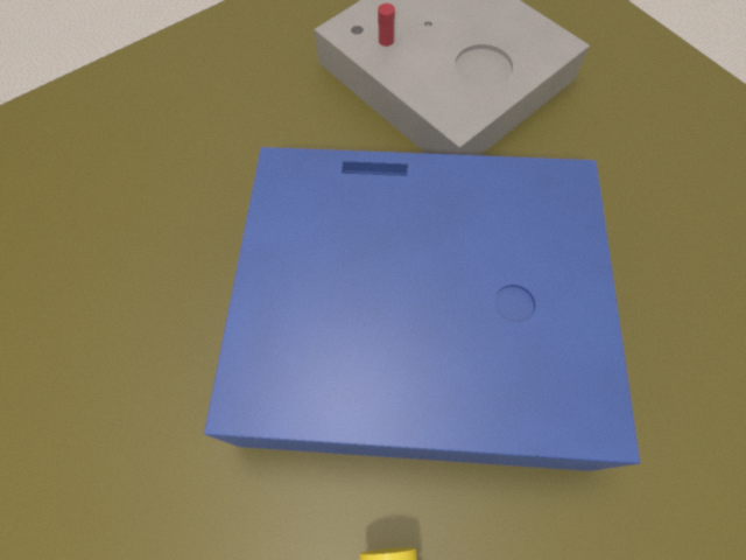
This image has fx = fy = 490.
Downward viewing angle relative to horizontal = 66 degrees
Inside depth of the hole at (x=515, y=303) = 0.003 metres
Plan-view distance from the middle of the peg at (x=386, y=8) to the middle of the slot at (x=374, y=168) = 0.152 metres
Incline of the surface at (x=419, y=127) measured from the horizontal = 90 degrees
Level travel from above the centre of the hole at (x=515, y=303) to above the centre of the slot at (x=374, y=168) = 0.123 metres
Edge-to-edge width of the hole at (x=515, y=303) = 0.023 metres
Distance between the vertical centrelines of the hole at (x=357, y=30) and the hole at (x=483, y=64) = 0.111 metres
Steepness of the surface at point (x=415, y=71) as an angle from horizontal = 0 degrees
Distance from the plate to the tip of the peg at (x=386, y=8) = 0.029 metres
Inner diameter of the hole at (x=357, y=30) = 0.011 metres
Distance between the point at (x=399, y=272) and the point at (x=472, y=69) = 0.210 metres
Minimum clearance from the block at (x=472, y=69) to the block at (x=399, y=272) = 0.030 metres
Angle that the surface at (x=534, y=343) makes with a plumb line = 90 degrees
